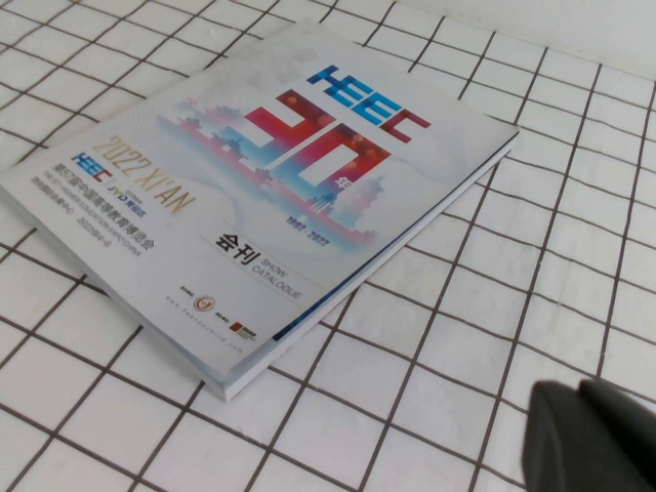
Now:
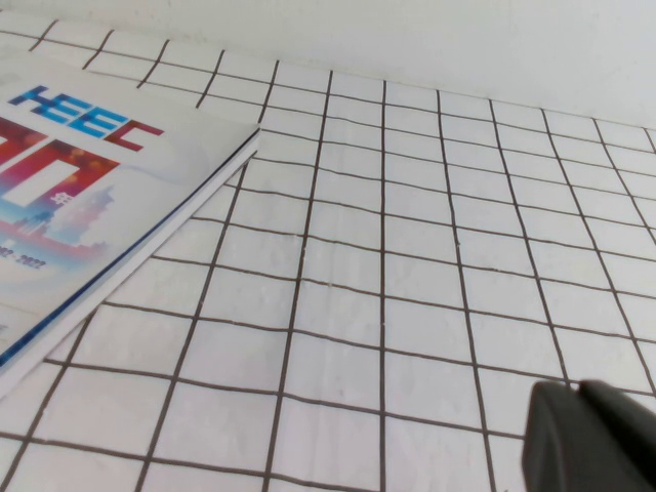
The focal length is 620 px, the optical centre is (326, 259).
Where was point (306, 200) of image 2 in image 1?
[550, 210]
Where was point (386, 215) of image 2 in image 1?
[628, 240]
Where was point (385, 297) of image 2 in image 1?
[610, 327]
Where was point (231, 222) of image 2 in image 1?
[476, 223]
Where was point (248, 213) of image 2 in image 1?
[493, 216]
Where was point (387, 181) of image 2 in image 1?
[636, 202]
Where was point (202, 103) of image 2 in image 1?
[466, 91]
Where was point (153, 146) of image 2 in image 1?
[419, 139]
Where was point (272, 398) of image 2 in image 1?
[490, 399]
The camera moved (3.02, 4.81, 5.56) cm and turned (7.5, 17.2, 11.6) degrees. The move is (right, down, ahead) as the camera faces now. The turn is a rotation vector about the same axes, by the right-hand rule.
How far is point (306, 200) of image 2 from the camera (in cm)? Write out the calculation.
Match in image 1: (550, 210)
Lens distortion: small
With the camera's turn undone = (550, 210) rotated by (-7.5, -17.2, -11.6) degrees = (350, 269)
Disparity in y = 269 - 200 = 69 px
Pixels from centre = 269 - 259 = 10 px
Depth = (focal length × move down - pixels from centre × move ahead) / disparity = (620 × 4.81 - 10 × 5.56) / 69 = (2982.2 - 55.6) / 69 = 2926.6 / 69 = 42.4 cm
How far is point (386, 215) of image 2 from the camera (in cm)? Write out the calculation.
Match in image 1: (628, 240)
Lens distortion: small
With the camera's turn undone = (628, 240) rotated by (-7.5, -17.2, -11.6) degrees = (421, 282)
Disparity in y = 282 - 215 = 67 px
Pixels from centre = 282 - 259 = 23 px
Depth = (focal length × move down - pixels from centre × move ahead) / disparity = (620 × 4.81 - 23 × 5.56) / 67 = (2982.2 - 127.88) / 67 = 2854.32 / 67 = 42.6 cm
